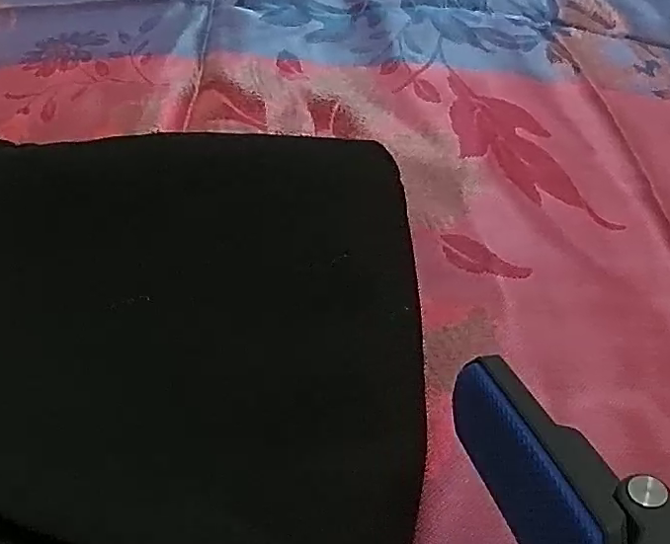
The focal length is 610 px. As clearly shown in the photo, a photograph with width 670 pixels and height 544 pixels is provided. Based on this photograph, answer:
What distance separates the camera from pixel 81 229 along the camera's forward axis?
183mm

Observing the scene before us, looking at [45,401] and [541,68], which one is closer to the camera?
[45,401]

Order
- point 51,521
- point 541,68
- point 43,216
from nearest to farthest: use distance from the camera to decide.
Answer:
point 51,521, point 43,216, point 541,68

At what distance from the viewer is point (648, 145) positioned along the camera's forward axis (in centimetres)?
26.7

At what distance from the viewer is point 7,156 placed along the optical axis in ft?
0.649

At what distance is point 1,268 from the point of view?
0.172 metres

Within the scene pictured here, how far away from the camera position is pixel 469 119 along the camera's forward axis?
0.268 meters

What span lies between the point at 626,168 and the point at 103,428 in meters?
0.239

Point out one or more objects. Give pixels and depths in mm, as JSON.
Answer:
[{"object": "multicoloured satin bedspread", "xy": [531, 117], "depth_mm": 272}]

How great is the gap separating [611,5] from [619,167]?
0.159 metres

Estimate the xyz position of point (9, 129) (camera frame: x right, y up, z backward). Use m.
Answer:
(-0.152, 0.065, -0.251)

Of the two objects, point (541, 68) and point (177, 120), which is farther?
point (541, 68)

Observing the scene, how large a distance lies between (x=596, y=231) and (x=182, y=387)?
171 mm

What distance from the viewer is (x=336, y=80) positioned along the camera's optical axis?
28.1 cm

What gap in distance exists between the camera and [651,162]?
0.260m

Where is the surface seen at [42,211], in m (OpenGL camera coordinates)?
(-0.096, 0.019, -0.185)

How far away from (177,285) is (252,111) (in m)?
0.119

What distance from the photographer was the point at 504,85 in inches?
11.25
